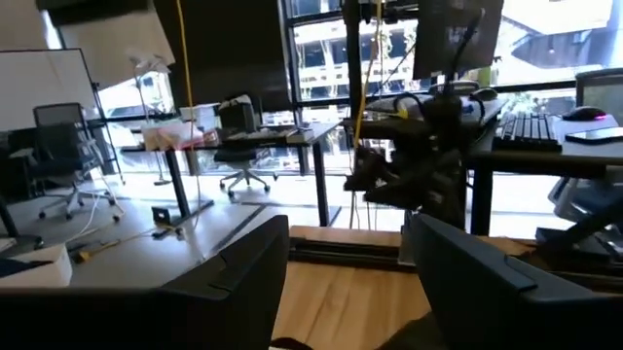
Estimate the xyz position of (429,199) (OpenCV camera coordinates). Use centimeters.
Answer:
(16.0, 3.0, 43.7)

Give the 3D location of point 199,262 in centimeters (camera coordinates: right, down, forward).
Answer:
(-81.1, 58.9, 220.6)

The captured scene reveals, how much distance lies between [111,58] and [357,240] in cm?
404.9

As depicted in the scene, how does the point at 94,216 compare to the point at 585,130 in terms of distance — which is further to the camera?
the point at 94,216

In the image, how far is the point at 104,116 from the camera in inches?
151.33

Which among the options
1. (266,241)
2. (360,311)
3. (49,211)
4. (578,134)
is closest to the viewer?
(266,241)

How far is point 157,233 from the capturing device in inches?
105.11

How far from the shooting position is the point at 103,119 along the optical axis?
3.823 m

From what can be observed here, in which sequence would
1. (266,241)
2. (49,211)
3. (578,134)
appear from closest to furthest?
(266,241) → (578,134) → (49,211)

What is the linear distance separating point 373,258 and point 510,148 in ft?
1.565

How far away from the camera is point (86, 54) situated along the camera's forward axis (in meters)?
3.665

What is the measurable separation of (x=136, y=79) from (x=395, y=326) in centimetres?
399.1

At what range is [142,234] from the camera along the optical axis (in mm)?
2679

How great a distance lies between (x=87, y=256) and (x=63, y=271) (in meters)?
0.360

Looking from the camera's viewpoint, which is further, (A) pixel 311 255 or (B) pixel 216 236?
(B) pixel 216 236

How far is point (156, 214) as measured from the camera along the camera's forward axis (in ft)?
9.481

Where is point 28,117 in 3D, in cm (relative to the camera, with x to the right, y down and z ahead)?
(-306.1, -65.7, 333.7)

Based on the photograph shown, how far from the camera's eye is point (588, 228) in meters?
0.588

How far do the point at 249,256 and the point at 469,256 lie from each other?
0.051 metres

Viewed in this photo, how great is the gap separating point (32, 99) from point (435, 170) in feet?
14.503

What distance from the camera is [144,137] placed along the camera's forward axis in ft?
7.443

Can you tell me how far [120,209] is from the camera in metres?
3.301
